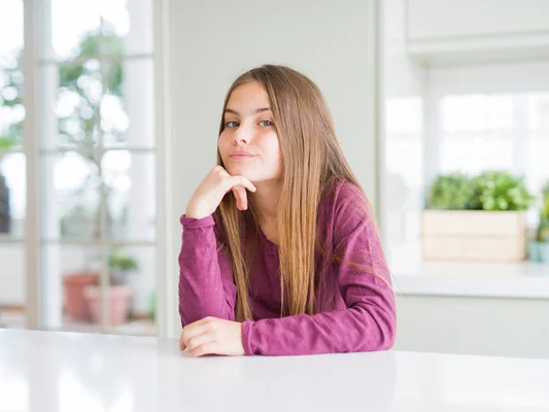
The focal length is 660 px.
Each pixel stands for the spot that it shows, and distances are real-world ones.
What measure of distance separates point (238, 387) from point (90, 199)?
16.4 ft

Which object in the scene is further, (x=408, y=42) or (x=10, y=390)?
(x=408, y=42)

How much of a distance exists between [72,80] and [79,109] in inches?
15.2

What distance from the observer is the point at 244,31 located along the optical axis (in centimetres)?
251

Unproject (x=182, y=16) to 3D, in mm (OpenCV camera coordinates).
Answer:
(-362, -745, 2590)

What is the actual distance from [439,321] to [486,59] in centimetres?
118

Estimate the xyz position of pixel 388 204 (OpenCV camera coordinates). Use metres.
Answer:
(0.41, -0.01, 2.37)

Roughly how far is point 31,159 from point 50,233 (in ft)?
1.13

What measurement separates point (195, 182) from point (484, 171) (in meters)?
1.26

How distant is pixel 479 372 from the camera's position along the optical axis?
2.96 feet

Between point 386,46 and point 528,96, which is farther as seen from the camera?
point 528,96

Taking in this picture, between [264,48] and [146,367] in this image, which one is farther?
[264,48]

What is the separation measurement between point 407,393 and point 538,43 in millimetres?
1907

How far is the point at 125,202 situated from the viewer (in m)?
6.04

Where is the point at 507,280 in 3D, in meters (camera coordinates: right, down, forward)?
(0.78, 0.25, 2.23)

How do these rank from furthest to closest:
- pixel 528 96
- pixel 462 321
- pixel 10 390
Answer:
pixel 528 96
pixel 462 321
pixel 10 390

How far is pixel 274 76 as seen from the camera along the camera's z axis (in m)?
1.39

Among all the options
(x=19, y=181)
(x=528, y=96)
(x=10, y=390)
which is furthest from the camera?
(x=19, y=181)

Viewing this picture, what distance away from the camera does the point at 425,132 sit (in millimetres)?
2950

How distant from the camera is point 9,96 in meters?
3.93

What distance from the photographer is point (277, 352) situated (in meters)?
1.03

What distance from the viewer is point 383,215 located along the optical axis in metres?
2.35

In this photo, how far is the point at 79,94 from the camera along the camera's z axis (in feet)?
16.1
